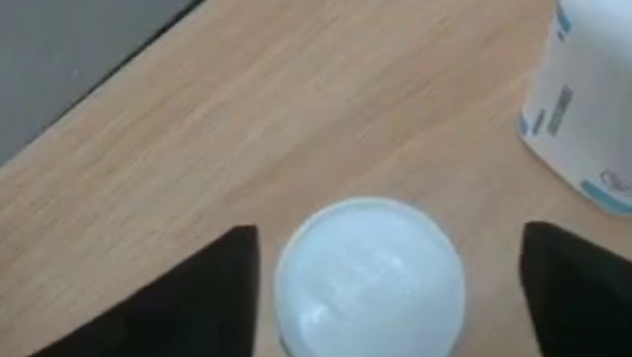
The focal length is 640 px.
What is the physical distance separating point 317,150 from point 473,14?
0.173 feet

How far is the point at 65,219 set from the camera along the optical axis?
158mm

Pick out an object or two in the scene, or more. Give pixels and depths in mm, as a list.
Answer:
- small white-capped bottle [369, 294]: 84 mm

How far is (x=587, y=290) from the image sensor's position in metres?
0.083

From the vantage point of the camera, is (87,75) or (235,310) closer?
(235,310)

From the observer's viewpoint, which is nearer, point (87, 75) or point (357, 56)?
point (357, 56)

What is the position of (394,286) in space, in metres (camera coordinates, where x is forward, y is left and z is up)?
(0.084, -0.010, -0.014)

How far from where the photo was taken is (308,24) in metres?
0.165

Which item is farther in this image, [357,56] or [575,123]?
[357,56]

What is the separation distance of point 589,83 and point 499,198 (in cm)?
4.4

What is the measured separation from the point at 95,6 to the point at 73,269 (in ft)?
4.262

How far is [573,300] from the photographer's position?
8.7 cm

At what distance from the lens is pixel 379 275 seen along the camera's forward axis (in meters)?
0.084

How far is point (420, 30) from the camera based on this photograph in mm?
160

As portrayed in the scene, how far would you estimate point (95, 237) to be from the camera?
0.155 metres

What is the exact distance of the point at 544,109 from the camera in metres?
0.128

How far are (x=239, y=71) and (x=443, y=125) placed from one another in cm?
5.4

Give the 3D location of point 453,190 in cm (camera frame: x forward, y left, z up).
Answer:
(14.7, -3.2, -0.3)
